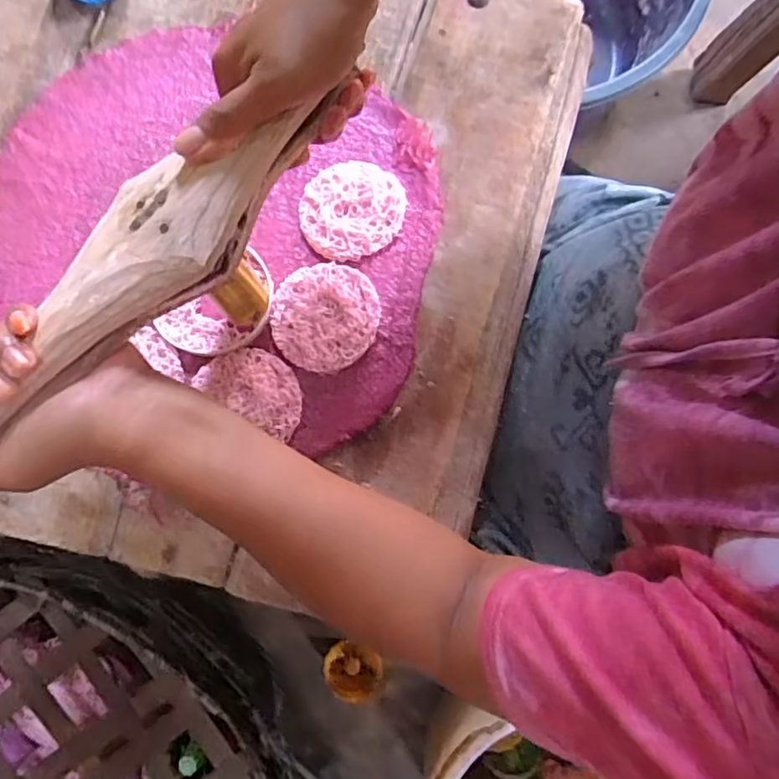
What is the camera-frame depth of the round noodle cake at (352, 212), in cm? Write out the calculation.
Edge pixels: (298, 209), (406, 209)
Physical span across the view ≈ 8.1 cm
Span in the image = 406 - 298 = 108 px
Focal length ≈ 600 px
Distance from the camera = focal length × physical span / span in the image = 600 × 8.1 / 108 = 45.0 cm
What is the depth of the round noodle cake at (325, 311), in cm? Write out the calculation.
Edge pixels: (269, 319), (381, 319)
Physical span across the view ≈ 8.0 cm
Span in the image = 381 - 269 = 112 px
Distance from the camera = focal length × physical span / span in the image = 600 × 8.0 / 112 = 42.9 cm
